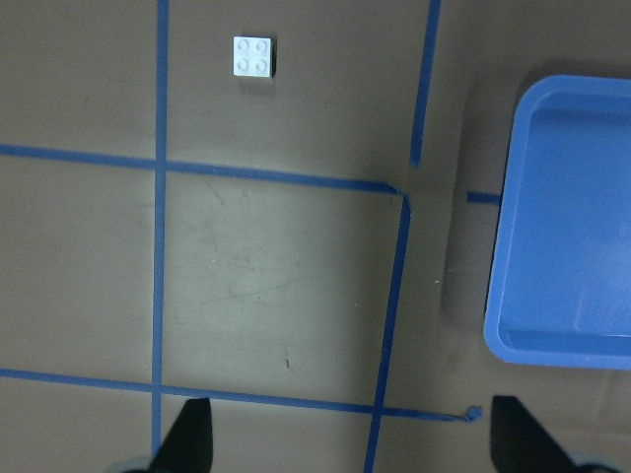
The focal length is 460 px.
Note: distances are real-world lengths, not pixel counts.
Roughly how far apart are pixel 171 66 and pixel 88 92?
83 mm

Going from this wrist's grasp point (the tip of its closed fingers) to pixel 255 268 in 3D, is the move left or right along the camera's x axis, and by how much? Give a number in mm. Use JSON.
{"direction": "left", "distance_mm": 76}

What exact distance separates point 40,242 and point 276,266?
24.0 cm

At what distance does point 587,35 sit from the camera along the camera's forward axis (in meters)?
0.41

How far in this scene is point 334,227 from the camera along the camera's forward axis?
0.46 m

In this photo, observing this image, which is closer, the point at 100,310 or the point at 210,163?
the point at 210,163

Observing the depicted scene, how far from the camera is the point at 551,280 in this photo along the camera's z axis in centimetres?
46.2

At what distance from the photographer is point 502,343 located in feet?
1.47

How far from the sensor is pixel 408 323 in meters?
0.48

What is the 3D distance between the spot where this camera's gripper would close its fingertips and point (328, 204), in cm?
30.4

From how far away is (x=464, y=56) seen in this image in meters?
0.42

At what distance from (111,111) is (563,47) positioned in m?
0.42

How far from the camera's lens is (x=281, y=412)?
1.651ft

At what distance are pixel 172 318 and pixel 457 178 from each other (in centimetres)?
32.4

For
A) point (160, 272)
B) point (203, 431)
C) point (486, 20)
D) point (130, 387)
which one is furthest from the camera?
point (130, 387)

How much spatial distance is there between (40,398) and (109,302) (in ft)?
0.48

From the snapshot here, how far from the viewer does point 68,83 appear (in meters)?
0.43

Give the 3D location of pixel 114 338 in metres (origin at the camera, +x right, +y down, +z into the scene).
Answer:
(-0.216, 0.107, 0.487)

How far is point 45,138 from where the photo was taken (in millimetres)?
439

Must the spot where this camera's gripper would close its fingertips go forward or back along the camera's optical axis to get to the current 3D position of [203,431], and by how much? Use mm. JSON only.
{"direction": "back", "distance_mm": 26}

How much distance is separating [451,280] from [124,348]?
35.1 cm

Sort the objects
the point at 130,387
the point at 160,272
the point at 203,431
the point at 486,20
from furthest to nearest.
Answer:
the point at 130,387 > the point at 160,272 > the point at 486,20 > the point at 203,431

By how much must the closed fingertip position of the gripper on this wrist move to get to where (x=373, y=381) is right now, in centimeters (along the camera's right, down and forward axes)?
(4.7, 9.7, 33.3)

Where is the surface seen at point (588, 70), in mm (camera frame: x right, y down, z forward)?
(247, -154, 418)

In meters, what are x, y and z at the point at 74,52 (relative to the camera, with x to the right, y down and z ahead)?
(-0.225, -0.172, 0.421)

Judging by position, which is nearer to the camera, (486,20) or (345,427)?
(486,20)

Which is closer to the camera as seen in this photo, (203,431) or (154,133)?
(203,431)
